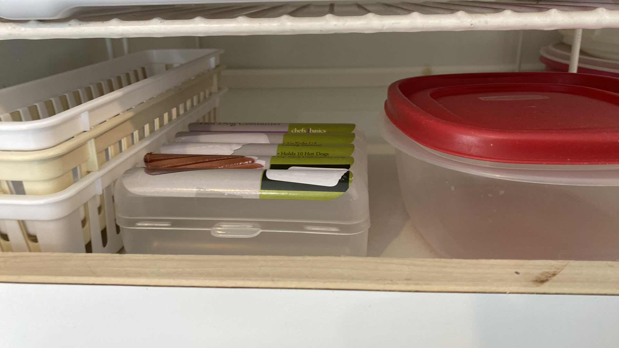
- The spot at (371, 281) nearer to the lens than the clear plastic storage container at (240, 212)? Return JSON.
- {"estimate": true}
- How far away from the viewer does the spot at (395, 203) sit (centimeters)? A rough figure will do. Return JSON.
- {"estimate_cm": 47}
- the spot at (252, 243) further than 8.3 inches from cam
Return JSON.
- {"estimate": true}
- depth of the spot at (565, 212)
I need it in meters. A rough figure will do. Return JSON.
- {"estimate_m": 0.39}
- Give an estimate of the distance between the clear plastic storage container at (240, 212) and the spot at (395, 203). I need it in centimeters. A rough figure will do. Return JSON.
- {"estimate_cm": 13}
